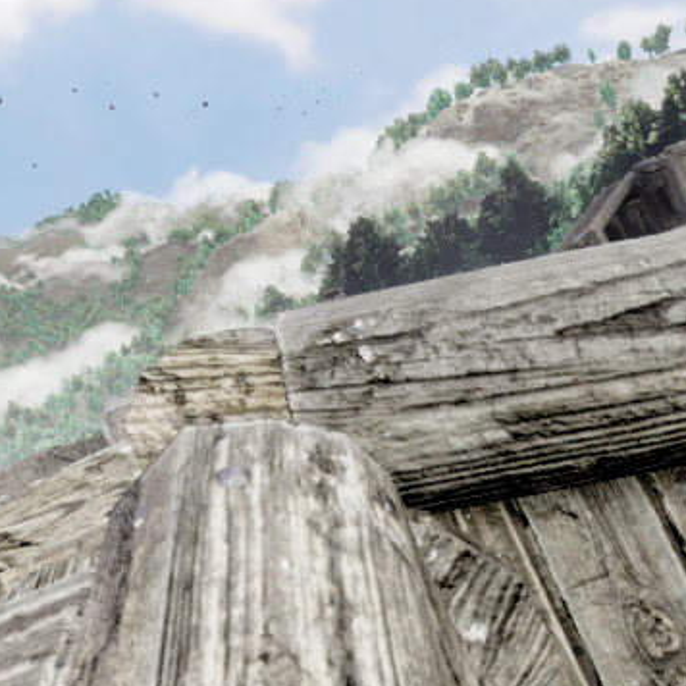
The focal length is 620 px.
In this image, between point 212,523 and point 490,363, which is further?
point 490,363

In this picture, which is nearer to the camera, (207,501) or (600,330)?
(207,501)

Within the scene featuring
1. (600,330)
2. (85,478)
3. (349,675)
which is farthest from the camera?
(85,478)

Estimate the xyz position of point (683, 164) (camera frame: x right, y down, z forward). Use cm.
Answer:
(1038, -543, 1735)

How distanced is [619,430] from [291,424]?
532 millimetres

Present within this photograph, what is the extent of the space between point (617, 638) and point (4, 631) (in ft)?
3.08

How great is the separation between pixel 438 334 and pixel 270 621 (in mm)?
568

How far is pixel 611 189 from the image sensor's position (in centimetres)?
2195

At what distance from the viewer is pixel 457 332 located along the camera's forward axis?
40.1 inches

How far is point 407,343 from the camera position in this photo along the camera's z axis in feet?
3.37

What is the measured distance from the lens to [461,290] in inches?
41.9

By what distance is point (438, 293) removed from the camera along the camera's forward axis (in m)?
1.07

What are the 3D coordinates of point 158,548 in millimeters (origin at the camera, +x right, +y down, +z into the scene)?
(-188, 214, 692)

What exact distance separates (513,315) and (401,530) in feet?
1.37

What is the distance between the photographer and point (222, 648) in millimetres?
561

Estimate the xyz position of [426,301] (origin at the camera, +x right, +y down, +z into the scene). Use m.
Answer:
(0.15, -0.07, 1.05)

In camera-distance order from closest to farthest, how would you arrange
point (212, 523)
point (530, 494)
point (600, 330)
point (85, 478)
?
point (212, 523) → point (600, 330) → point (530, 494) → point (85, 478)

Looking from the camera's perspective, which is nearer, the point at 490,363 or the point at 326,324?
the point at 490,363

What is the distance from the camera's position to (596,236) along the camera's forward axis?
64.8 ft

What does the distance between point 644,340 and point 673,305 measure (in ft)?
0.28

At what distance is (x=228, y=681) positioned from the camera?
53 cm

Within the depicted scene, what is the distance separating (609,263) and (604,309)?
0.10m

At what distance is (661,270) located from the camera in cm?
99
